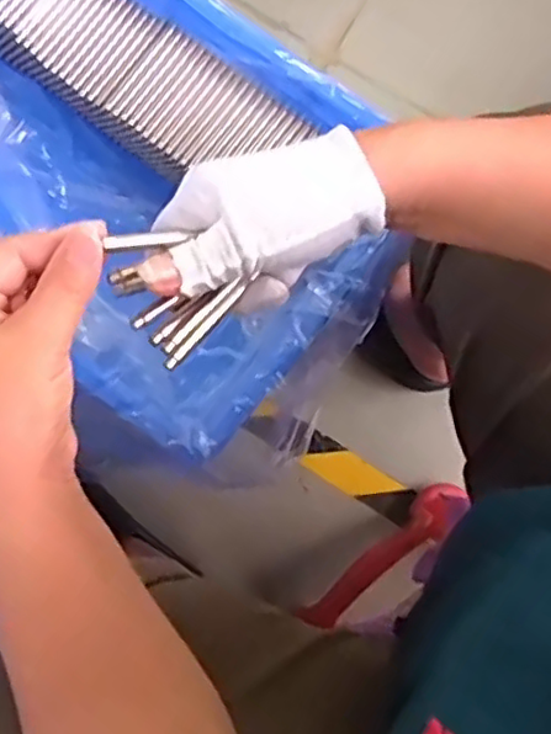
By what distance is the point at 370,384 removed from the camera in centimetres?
87.1

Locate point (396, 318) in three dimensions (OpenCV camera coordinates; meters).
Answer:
(0.119, -0.052, 0.782)

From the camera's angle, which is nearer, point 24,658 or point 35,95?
point 24,658

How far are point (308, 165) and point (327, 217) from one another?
2.6 cm

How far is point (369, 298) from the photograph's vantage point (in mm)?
570

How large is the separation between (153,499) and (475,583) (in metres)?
0.526

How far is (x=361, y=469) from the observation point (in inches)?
34.07

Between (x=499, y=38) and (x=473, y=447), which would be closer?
(x=473, y=447)

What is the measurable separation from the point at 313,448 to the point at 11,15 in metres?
0.544

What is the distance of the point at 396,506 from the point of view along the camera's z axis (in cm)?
87.5

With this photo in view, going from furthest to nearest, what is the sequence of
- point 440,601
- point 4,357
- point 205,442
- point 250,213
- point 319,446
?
point 319,446, point 205,442, point 440,601, point 250,213, point 4,357

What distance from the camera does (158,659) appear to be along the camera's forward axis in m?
0.334

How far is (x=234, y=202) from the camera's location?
1.089 feet

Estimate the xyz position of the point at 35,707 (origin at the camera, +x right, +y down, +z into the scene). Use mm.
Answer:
(-97, 135, 299)

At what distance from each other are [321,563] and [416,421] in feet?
0.623

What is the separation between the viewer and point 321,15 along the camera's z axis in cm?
88.7

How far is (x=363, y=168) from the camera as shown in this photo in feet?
1.095

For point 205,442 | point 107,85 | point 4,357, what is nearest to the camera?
point 4,357

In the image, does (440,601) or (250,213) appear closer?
(250,213)

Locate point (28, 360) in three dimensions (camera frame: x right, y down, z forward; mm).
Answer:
(-102, -3, 297)

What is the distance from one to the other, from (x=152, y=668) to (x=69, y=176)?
0.461 meters

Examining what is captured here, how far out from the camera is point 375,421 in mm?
877

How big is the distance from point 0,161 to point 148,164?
0.134 m
